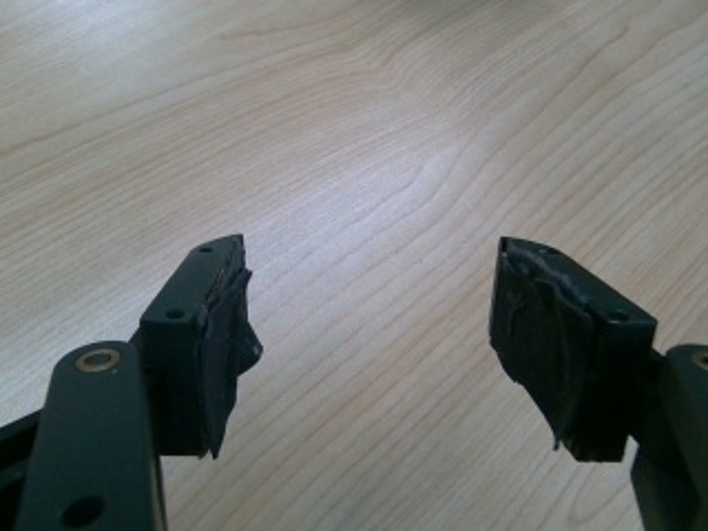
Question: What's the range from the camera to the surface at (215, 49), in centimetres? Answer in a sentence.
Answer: The surface at (215, 49) sits 19.5 centimetres from the camera.

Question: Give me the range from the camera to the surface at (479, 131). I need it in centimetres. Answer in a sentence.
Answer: From the lens, the surface at (479, 131) is about 21.4 centimetres away.

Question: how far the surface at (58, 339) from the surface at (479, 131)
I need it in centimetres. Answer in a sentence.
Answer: Between the surface at (58, 339) and the surface at (479, 131), the distance is 18.2 centimetres.

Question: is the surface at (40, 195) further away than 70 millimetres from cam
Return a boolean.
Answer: true

